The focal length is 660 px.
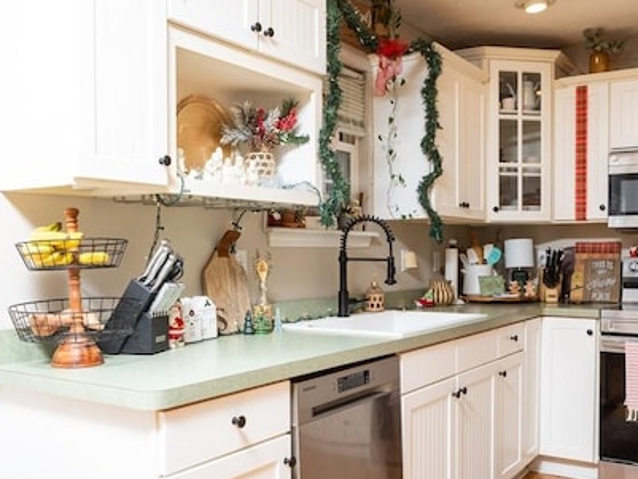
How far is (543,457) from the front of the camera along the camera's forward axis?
3.36 metres

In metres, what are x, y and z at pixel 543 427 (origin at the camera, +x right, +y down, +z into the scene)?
(1.16, 0.97, 3.31)

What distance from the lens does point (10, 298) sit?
177 centimetres

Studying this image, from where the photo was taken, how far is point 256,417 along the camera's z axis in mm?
1589

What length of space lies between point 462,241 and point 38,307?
2.75 meters

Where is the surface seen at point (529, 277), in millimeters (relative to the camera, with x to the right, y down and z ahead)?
(1195, 218, 3681)

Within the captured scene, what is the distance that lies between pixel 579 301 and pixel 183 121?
248 cm

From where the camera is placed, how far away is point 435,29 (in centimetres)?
362

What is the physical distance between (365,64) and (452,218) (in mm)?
884

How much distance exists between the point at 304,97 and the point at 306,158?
0.68 feet

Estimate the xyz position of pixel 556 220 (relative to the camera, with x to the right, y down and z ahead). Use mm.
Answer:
(1335, -107, 3654)

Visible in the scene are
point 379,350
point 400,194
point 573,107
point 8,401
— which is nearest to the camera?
point 8,401

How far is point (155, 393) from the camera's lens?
1.33 m

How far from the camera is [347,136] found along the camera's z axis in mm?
2960

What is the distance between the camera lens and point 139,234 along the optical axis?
2077 millimetres

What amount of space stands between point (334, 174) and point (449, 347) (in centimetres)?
78

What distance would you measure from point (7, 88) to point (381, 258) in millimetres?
1868

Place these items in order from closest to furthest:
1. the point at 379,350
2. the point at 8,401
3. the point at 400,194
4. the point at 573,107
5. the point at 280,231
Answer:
1. the point at 8,401
2. the point at 379,350
3. the point at 280,231
4. the point at 400,194
5. the point at 573,107

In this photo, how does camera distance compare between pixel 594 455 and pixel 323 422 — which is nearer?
pixel 323 422

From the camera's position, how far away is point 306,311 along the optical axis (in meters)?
2.70

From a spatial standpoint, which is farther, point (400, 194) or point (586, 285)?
point (586, 285)

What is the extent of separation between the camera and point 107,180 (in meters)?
1.62
